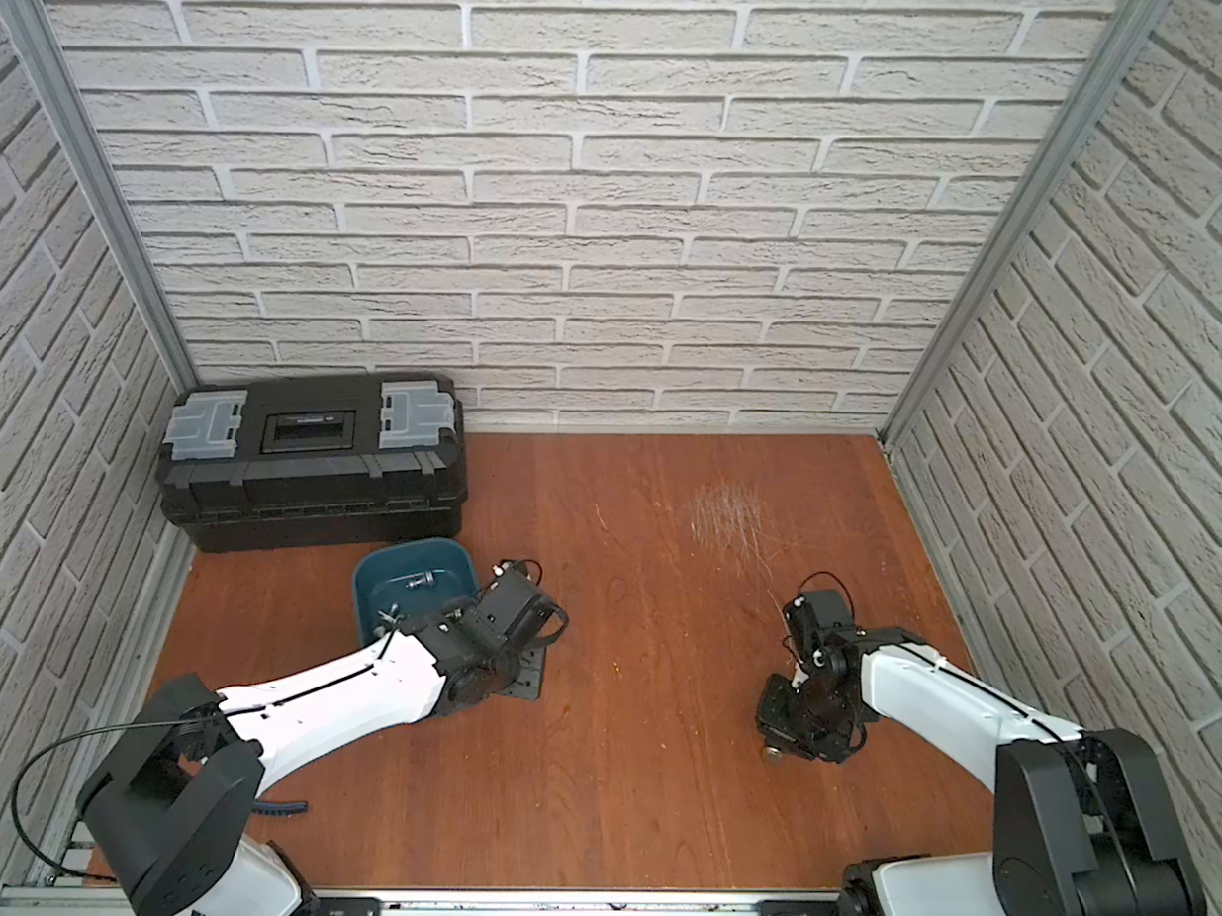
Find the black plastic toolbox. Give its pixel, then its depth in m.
(302, 460), 0.953 m
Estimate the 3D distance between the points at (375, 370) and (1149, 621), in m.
1.05
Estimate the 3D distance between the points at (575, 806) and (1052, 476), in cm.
72.2
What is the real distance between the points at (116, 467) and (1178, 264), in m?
1.26
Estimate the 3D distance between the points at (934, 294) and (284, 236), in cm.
94.5
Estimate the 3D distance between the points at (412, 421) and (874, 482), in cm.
75.5
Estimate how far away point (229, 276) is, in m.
1.04
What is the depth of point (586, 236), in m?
1.00
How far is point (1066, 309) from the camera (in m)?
0.88
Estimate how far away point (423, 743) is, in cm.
89.3
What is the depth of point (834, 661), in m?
0.67
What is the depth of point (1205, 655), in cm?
69.9
